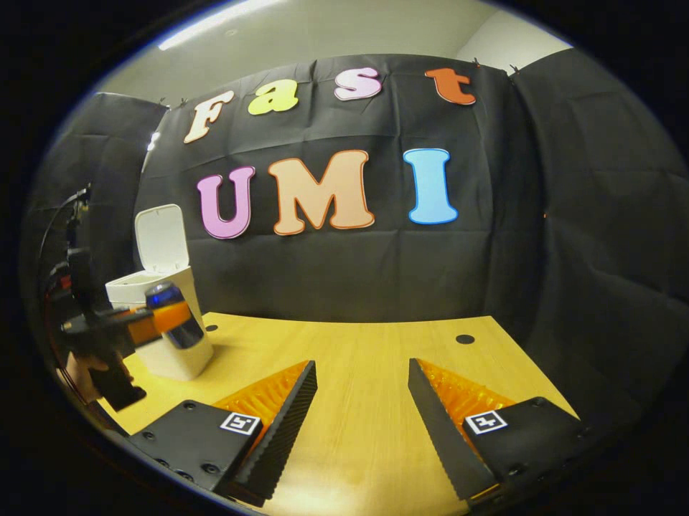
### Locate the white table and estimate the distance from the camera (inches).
not in view

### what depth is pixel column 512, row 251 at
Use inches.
26.9

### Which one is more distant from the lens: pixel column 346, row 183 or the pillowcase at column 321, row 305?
no pillowcase in this image

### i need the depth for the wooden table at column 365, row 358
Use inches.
21.6

